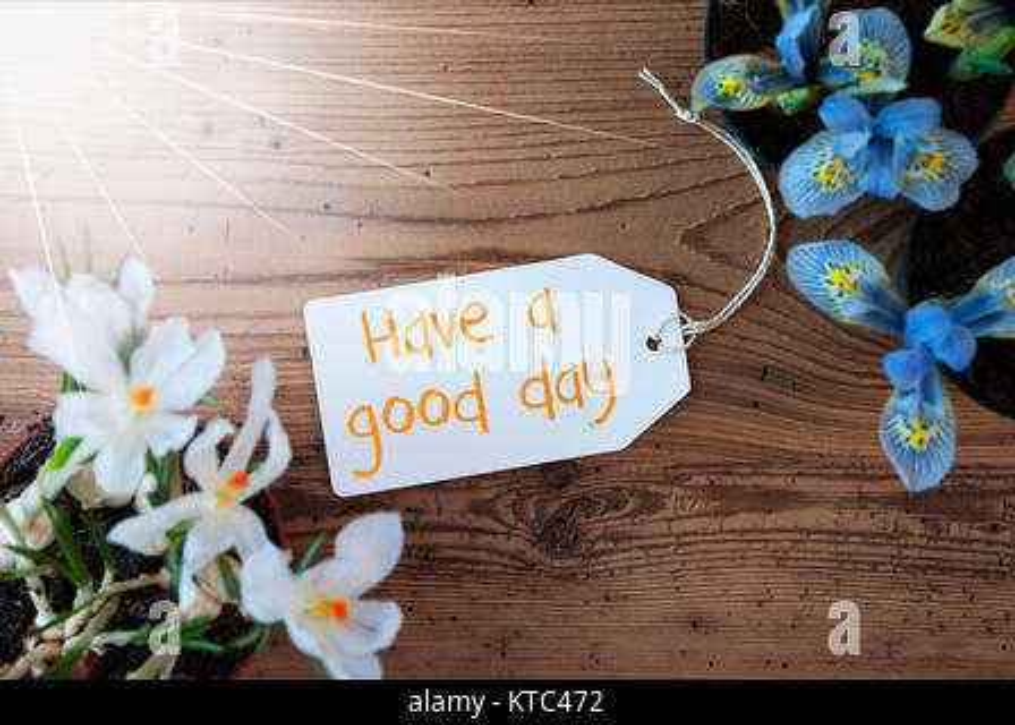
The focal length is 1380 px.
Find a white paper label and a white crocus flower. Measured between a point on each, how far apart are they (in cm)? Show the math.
White paper label: pixel (490, 372), depth ≈ 36.9 cm
White crocus flower: pixel (218, 490), depth ≈ 30.0 cm
Difference in the image plane ≈ 6.4 cm
Depth difference = 36.9 - 30.0 = 6.9 cm
Total distance = √(difference in the image plane² + depth difference²) = √(6.4² + 6.9²) = 9.4 cm
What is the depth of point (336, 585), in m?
0.304
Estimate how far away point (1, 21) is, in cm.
36.6
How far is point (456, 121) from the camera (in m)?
0.371
